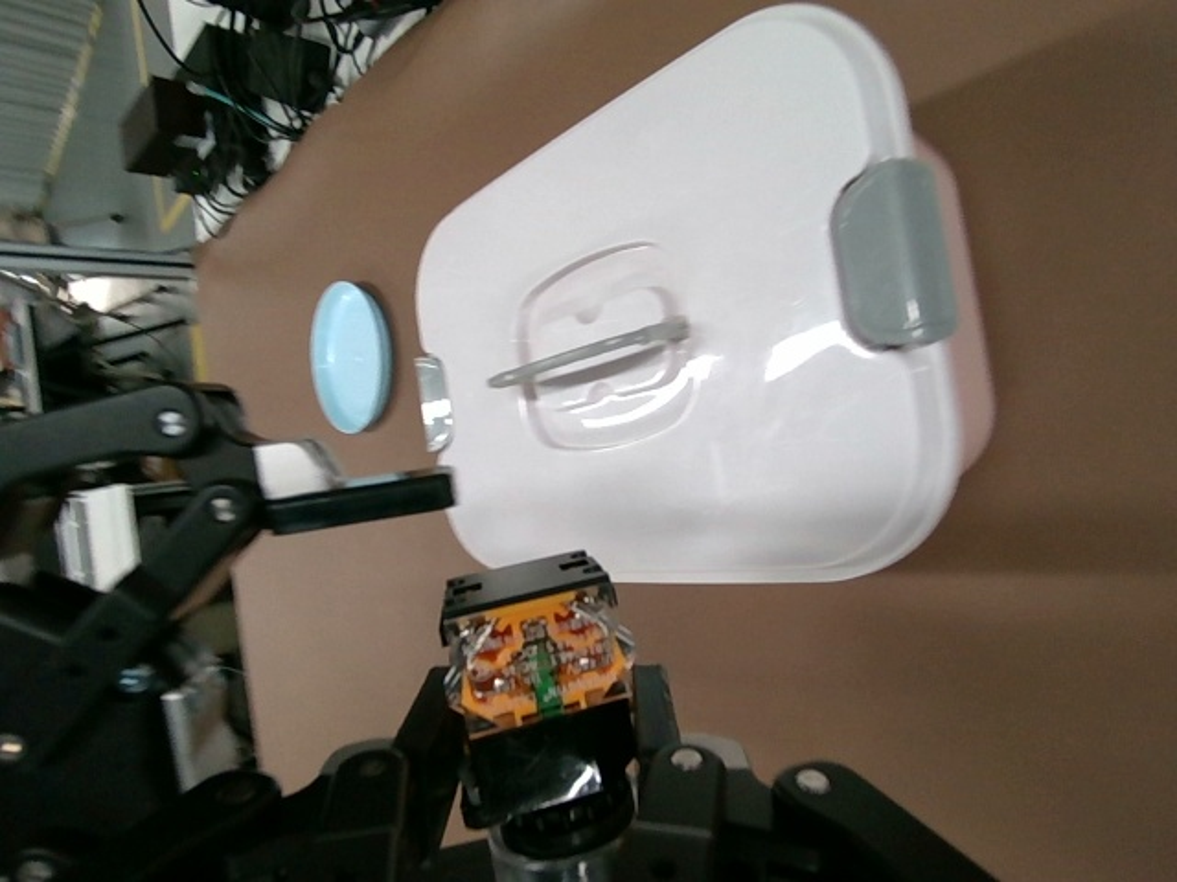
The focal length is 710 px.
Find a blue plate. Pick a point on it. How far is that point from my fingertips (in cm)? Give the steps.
Where the fingertips would meet: pixel (546, 702), depth ≈ 16.4 cm
Blue plate: pixel (350, 329), depth ≈ 87.9 cm
Ahead = object depth - fingertip depth = 87.9 - 16.4 = 71.5 cm
Right of the fingertips ≈ -28.9 cm
Down from the fingertips ≈ -20.1 cm
Total distance = √(ahead² + right² + down²) = √(71.5² + (-28.9)² + (-20.1)²) = 79.7 cm
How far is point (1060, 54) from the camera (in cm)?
33.9
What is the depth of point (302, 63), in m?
0.91
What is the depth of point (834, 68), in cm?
26.4
